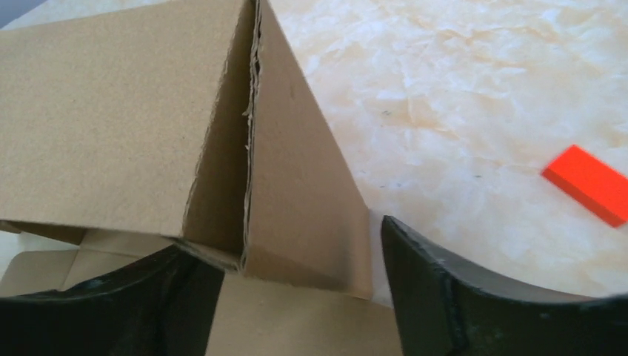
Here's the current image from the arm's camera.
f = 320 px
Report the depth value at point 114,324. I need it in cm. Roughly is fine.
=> 6
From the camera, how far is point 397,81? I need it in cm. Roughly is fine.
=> 28
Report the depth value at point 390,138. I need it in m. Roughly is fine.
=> 0.26
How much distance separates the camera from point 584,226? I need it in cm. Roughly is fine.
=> 19
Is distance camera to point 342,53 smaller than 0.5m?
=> yes
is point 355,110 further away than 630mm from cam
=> no
